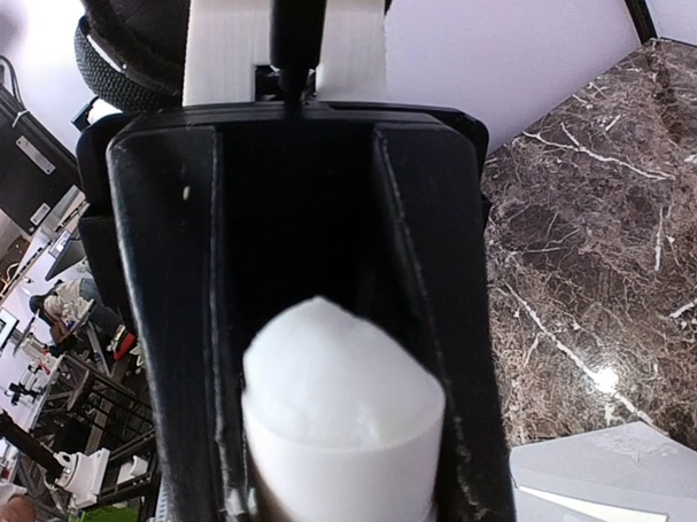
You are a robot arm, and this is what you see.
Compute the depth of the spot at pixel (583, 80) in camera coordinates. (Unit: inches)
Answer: Approximately 23.0 in.
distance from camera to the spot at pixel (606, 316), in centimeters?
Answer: Maybe 31.8 cm.
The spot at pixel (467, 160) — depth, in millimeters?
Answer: It's 69 mm away.
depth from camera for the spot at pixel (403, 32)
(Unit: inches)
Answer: I'd estimate 20.7 in.
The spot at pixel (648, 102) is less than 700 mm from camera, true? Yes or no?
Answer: Yes.
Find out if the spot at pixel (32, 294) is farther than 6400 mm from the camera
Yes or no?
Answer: No.
